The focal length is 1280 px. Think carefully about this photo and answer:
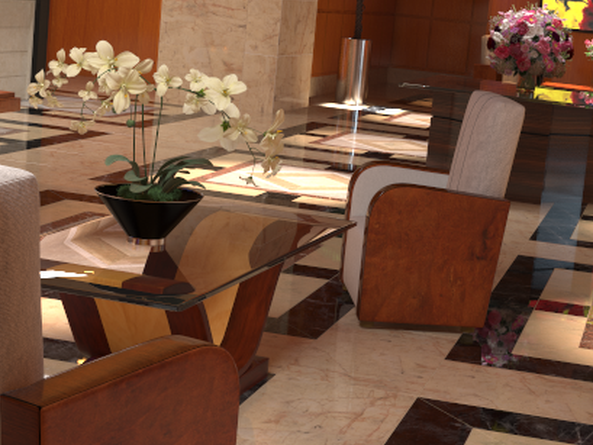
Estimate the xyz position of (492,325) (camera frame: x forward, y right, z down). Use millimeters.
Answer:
(5411, 830, 437)

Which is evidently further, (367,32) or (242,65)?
(367,32)

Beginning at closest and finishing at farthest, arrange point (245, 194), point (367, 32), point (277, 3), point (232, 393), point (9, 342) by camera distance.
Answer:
point (9, 342) < point (232, 393) < point (245, 194) < point (277, 3) < point (367, 32)

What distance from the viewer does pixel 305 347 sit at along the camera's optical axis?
192 inches

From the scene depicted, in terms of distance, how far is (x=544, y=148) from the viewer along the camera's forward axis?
28.9ft

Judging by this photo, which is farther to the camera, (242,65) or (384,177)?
(242,65)

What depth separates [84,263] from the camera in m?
3.75

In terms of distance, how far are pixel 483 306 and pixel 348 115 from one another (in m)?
9.06

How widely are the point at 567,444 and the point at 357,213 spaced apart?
194 cm

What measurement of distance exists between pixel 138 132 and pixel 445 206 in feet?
20.0

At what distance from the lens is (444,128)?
30.8 ft

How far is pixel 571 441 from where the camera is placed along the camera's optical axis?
13.2 feet

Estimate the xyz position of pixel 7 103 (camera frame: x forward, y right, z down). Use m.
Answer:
(7.05, -1.53, -0.64)

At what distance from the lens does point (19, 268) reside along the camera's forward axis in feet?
7.56

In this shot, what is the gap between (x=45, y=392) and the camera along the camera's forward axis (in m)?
2.34

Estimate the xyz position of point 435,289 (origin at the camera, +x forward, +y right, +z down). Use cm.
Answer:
(515, 56, 27)

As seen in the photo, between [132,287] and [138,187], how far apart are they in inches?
18.1

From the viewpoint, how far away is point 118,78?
379cm

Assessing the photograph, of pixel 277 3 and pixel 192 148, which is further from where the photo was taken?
pixel 277 3

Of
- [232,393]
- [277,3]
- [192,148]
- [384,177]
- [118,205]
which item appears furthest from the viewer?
[277,3]

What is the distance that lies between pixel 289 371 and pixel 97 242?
0.90 m

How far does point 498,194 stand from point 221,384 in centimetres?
271

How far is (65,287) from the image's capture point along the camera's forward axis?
3449mm
